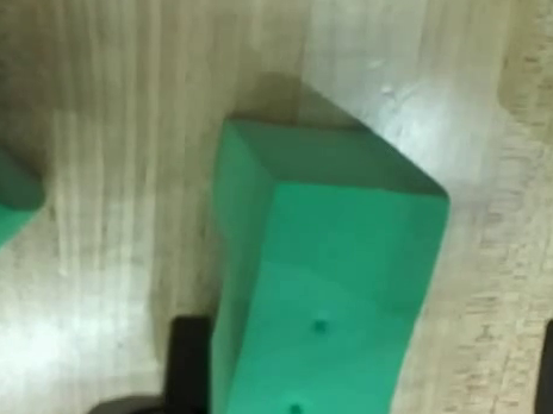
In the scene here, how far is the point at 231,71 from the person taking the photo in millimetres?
186

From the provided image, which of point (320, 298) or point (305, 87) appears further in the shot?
point (305, 87)

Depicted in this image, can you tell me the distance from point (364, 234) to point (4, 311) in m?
0.084

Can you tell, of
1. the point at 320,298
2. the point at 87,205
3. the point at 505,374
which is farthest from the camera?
the point at 505,374

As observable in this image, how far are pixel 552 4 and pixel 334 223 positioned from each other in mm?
82

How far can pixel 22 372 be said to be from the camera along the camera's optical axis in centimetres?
19.9

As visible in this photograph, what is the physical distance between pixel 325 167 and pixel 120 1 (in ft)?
0.170

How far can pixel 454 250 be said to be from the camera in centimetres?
22.3

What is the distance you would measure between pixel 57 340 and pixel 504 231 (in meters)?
0.114

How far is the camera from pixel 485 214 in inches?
8.72

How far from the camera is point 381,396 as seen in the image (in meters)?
0.181

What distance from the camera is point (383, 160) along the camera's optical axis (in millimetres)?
182

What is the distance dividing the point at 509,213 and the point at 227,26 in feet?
0.292

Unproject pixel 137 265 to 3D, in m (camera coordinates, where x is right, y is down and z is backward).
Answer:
(-0.032, 0.013, -0.197)

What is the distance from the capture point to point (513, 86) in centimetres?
20.9

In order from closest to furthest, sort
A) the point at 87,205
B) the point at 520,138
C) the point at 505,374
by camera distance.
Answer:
the point at 87,205
the point at 520,138
the point at 505,374

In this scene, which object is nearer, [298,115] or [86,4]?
[86,4]

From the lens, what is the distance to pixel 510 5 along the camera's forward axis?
7.92 inches

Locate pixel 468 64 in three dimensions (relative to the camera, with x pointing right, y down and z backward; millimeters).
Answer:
(43, -32, -203)

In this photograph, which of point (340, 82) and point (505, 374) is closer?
point (340, 82)

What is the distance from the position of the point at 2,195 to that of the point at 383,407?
0.290ft

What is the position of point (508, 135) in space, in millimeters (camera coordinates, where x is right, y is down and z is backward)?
(55, -17, -214)

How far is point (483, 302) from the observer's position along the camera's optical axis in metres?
0.233
